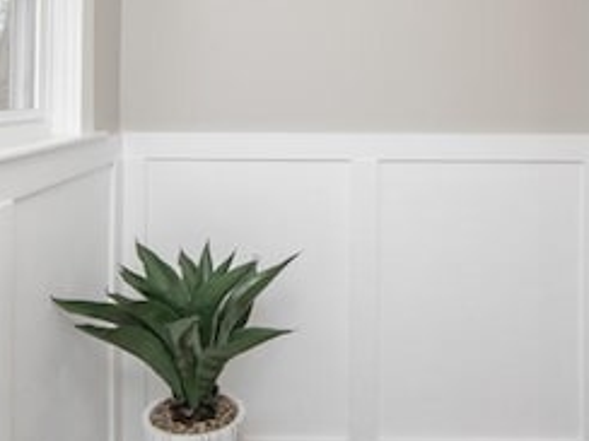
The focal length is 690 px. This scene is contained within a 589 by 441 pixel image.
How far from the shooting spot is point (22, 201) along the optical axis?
5.12ft

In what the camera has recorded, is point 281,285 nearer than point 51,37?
No

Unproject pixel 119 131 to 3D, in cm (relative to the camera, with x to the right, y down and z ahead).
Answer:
(-56, -30, 225)

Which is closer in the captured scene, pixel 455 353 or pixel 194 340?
pixel 194 340

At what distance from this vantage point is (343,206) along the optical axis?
7.46ft

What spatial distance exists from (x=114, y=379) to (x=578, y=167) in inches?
63.6

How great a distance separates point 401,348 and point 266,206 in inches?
25.0

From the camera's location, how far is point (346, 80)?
2.20 metres

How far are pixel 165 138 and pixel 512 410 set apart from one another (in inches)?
56.3

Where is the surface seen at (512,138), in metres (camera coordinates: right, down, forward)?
(0.71, -0.27, 2.20)

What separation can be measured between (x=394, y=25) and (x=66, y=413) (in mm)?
1456

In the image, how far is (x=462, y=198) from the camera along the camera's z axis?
225cm

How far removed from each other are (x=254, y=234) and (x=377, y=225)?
40 cm

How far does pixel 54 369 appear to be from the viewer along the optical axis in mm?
1792

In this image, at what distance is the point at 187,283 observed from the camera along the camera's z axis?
187 cm

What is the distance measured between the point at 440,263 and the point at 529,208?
1.12 ft

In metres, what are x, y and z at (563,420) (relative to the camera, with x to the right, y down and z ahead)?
(0.88, 0.63, 2.32)

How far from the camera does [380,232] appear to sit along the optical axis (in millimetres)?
2273

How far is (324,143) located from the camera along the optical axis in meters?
2.23

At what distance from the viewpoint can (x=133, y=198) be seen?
2.28 m

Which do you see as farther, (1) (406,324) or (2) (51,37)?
(1) (406,324)
